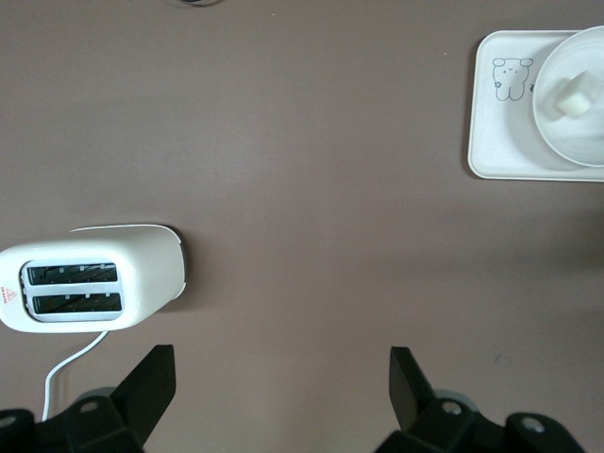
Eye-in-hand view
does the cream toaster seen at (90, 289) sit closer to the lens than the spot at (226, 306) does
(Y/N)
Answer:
Y
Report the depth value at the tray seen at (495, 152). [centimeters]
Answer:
about 58 cm
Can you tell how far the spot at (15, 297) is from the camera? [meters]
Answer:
about 0.51 m
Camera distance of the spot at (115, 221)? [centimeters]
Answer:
about 65 cm
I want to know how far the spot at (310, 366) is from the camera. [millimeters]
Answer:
about 658 mm
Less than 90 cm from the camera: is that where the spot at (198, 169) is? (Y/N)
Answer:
Y
